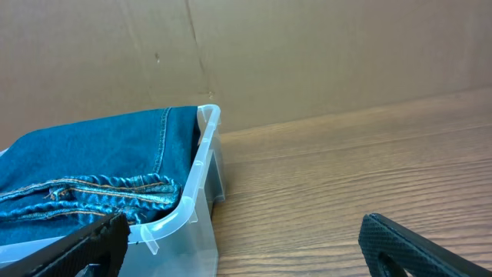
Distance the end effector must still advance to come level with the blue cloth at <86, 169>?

20.2 centimetres

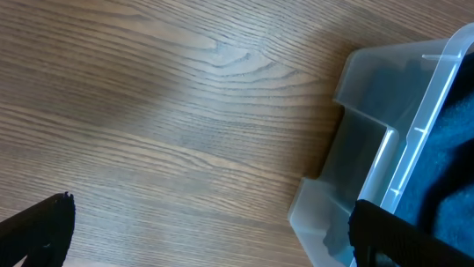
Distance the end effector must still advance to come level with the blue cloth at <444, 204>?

10.9 centimetres

